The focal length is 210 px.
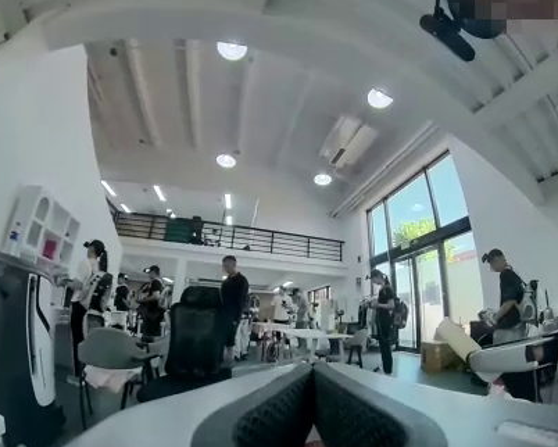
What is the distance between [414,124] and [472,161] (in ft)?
6.580

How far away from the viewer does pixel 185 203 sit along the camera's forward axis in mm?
7339

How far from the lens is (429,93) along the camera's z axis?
1.129 m

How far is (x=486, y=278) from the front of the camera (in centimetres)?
223.2

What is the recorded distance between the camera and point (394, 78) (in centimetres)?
110.7

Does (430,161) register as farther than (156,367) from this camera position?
Yes

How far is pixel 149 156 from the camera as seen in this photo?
639.5cm

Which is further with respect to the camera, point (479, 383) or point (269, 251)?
point (269, 251)

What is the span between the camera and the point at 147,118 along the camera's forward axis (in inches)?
206.74

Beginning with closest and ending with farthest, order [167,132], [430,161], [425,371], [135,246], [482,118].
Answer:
[482,118], [425,371], [430,161], [135,246], [167,132]

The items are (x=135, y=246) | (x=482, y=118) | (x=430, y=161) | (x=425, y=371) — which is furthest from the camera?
(x=135, y=246)

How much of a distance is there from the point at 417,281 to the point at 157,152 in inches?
328.66

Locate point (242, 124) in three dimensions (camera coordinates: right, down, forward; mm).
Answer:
(-1069, -2800, 5833)

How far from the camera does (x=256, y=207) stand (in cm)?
695.6

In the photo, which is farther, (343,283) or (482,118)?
(343,283)

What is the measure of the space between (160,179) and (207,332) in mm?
6312

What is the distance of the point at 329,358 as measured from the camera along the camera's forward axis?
7.068 feet

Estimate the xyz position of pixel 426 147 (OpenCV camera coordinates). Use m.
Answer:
(3.308, -1.891, 4.082)

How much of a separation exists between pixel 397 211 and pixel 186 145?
6743 millimetres

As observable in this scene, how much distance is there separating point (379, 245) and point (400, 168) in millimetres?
2217

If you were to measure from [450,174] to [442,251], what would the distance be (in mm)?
1756

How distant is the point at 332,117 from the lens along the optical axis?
16.958ft

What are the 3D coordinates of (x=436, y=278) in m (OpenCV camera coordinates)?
(3.341, 1.082, 3.581)
